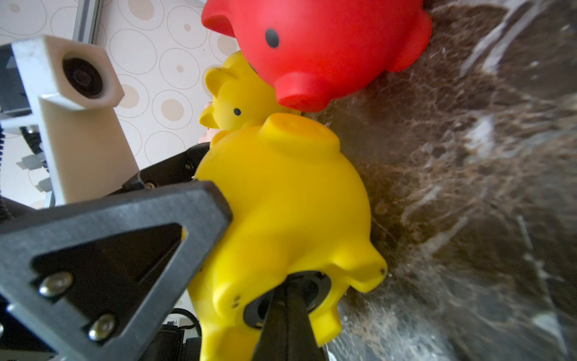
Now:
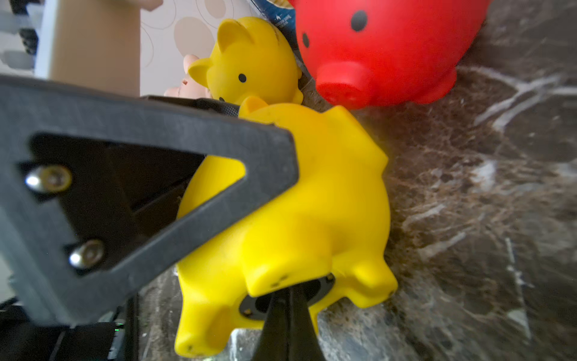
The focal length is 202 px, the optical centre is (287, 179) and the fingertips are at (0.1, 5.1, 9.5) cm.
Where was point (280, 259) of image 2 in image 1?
[226, 285]
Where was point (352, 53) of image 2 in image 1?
[286, 65]
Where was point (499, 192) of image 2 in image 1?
[501, 155]
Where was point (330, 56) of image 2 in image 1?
[274, 75]
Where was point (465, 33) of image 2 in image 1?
out of view
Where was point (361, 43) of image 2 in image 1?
[286, 55]
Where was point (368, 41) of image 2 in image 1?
[290, 51]
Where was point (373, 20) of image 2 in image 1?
[282, 31]
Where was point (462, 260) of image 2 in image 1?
[469, 253]
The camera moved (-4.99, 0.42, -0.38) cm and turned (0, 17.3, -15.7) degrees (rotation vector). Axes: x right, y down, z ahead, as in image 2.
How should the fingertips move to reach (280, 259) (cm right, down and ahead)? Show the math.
In image 1: (226, 285)
Lens distortion: small
With the camera's turn undone = (226, 285) rotated by (0, -17.3, 15.7) degrees = (117, 271)
Parallax in x = 117 - 280 = -163 px
Pixels from centre = 117 - 287 = -170 px
Depth = (focal length * move right - pixels from centre * move ahead) / parallax = (202 * (-4.99) - (-170) * (-0.38)) / (-163) = (-1007.98 - 64.6) / (-163) = -1072.58 / (-163) = 6.6 cm
Right of the camera: about -0.2 cm
Down from the camera: about 2.4 cm
Offset = (right, down, depth) - fingertips = (-0.2, 2.4, 6.6) - (0.1, 5.1, 9.5) = (-0.3, -2.7, -2.9) cm
Between the fingers? no
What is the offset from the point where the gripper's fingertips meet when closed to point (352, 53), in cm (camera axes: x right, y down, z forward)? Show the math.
In image 1: (286, 65)
Lens distortion: small
With the camera's turn undone = (286, 65) rotated by (0, -17.3, 15.7) degrees = (256, 58)
Parallax in x = 256 - 352 = -96 px
Pixels from centre = 256 - 287 = -31 px
Depth = (focal length * move right - pixels from centre * move ahead) / parallax = (202 * (-4.99) - (-31) * (-0.38)) / (-96) = (-1007.98 - 11.78) / (-96) = -1019.76 / (-96) = 10.6 cm
Right of the camera: about 3.5 cm
Down from the camera: about -6.2 cm
Offset = (right, down, depth) - fingertips = (3.5, -6.2, 10.6) - (0.1, 5.1, 9.5) = (3.4, -11.3, 1.1) cm
Between the fingers? no
